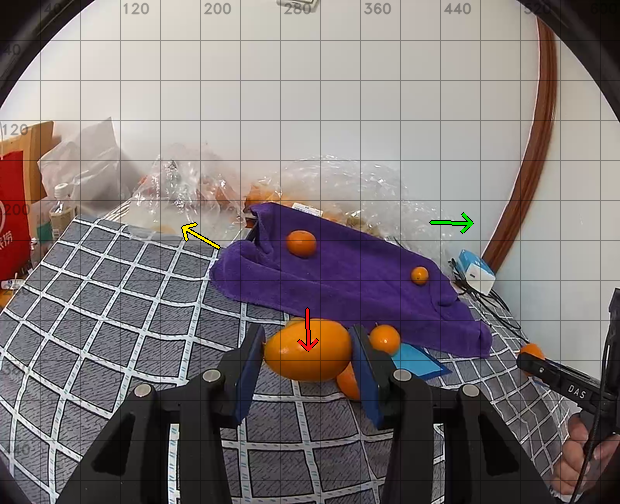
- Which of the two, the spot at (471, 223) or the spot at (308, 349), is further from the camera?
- the spot at (471, 223)
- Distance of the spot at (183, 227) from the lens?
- approximately 27.8cm
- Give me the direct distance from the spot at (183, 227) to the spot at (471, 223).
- approximately 72.7cm
